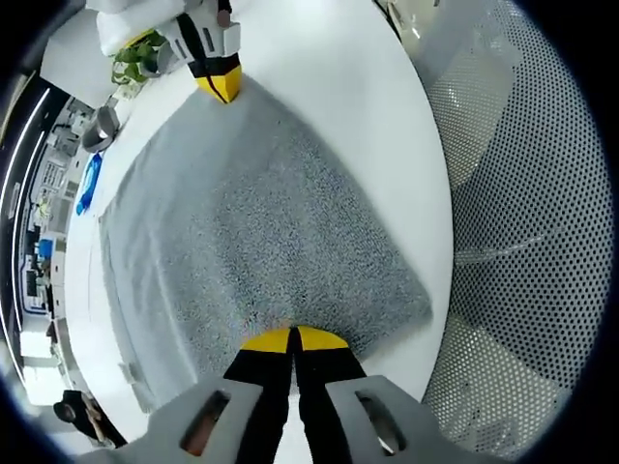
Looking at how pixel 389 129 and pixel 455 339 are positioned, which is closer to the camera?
pixel 455 339

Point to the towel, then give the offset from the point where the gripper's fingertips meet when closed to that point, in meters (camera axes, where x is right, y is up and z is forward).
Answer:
(251, 222), offset (-0.033, 0.059, 0.019)

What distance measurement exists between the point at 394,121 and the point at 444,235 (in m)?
0.094

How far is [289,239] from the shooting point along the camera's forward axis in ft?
0.437

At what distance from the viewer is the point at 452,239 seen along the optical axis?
4.15 inches

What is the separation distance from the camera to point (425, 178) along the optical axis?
11.7cm

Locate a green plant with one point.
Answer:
(135,59)

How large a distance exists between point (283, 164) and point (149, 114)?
1.231 ft

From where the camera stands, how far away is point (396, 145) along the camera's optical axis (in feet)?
0.415

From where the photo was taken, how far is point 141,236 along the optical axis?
0.610ft

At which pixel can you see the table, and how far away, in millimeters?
[357, 87], 145 millimeters

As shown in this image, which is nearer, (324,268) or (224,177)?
(324,268)

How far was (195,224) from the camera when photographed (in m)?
0.159

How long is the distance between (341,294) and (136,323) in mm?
240

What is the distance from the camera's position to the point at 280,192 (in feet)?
0.464

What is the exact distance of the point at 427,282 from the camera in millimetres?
106

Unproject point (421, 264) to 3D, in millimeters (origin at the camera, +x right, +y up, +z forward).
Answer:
(73, -18, 109)

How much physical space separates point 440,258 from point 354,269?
5.7cm

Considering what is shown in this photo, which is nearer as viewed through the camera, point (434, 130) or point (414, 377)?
point (414, 377)

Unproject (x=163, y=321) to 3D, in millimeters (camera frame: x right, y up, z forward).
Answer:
(-134, -84, 153)
